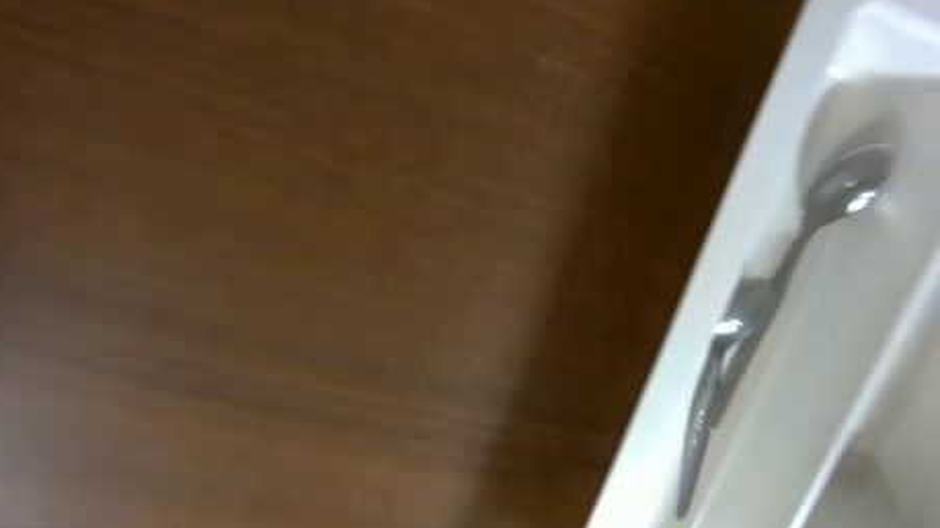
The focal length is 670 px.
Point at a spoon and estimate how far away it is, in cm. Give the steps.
Location: (848, 183)
Edges: (681, 449), (866, 146)
Span in pixels = √((866 − 681)² + (449 − 146)²) = 355 px
True span ≈ 15.2 cm
Distance from the camera = focal length × true span / span in pixels = 670 × 15.2 / 355 = 28.7 cm
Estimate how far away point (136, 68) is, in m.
0.230
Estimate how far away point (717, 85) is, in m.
0.263
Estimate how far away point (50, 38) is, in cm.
22.3
